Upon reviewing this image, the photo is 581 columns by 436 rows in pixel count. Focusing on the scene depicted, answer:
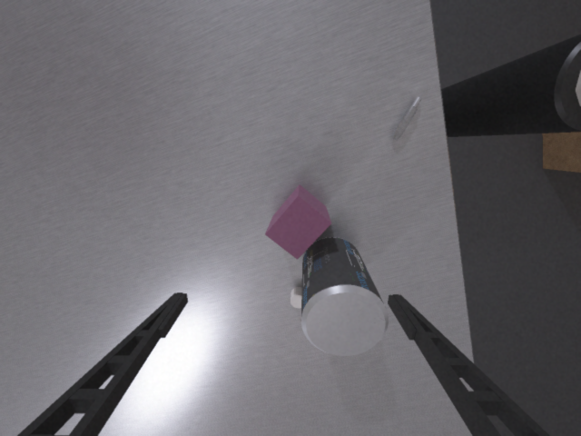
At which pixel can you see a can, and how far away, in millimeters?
(339, 300), 188 millimeters

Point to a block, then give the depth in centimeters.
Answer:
[299,222], 22.1 centimeters

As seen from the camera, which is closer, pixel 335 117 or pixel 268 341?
pixel 335 117

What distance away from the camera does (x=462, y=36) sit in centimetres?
95.6

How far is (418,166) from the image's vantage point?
0.258 m

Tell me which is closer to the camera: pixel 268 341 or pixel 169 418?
pixel 268 341

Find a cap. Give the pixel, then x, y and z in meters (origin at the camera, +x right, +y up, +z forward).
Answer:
[296, 297], at (0.008, -0.102, 0.299)

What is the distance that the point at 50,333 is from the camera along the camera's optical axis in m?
0.368

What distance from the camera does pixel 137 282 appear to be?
0.328m

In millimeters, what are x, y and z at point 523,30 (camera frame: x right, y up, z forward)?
(940, 757, 938)

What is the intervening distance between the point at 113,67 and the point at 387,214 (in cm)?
34.2

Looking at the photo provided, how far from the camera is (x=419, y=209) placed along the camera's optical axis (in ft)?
0.894

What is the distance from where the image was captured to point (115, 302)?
13.43 inches

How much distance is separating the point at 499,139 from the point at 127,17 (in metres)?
1.406

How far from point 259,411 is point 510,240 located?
4.793 ft

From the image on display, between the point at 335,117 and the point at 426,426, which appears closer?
the point at 335,117

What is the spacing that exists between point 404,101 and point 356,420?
1.574ft

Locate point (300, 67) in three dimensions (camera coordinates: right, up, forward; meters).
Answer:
(0.011, 0.152, 0.236)

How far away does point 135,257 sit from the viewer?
1.036 feet

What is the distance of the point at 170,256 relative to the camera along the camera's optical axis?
312mm
